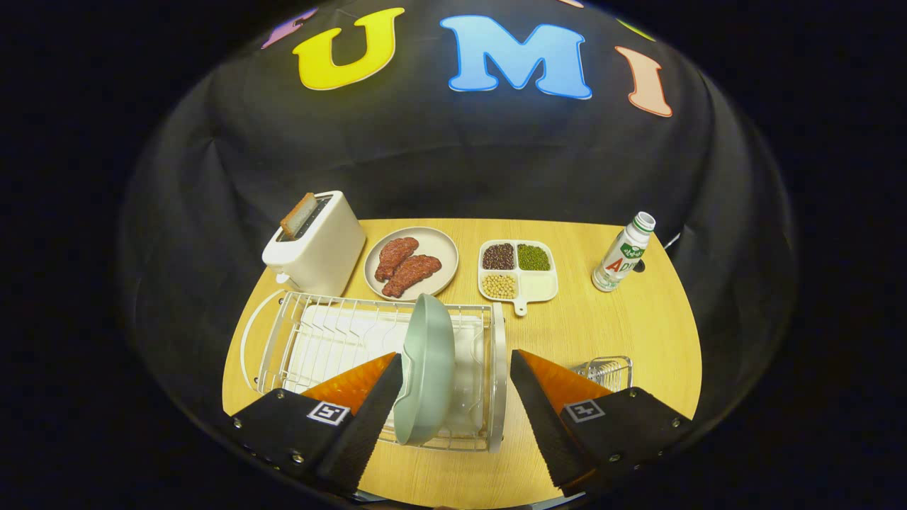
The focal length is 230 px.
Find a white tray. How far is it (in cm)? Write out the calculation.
Pixel: (521, 276)
Endpoints: (477, 278), (557, 278)
Span in pixels = 557 − 477 = 80 px
Real span ≈ 15.8 cm
Distance = focal length × real span ÷ span in pixels = 230 × 15.8 ÷ 80 = 45.4 cm
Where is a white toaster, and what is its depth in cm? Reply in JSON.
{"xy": [319, 248], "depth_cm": 35.8}
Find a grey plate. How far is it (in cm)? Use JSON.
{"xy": [435, 245], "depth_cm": 51.2}
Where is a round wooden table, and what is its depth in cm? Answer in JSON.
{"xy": [623, 333], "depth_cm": 34.0}
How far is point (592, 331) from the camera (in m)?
0.356
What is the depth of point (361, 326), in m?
0.374
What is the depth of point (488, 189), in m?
0.609
